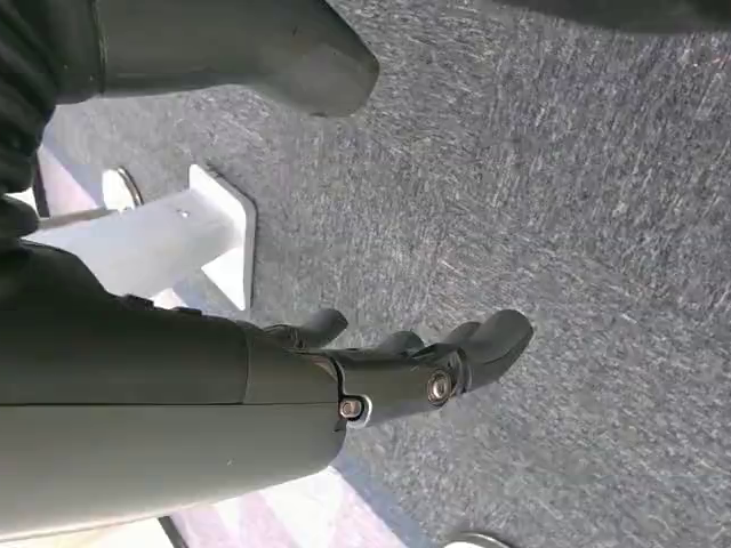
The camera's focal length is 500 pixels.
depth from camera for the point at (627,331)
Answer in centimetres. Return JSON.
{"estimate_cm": 57.8}

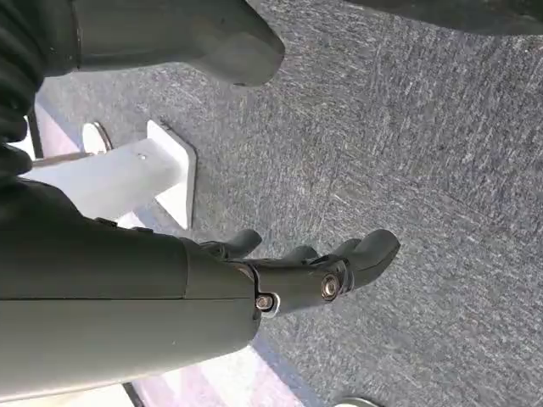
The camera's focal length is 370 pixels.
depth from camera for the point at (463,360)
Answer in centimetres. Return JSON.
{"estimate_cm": 63.9}

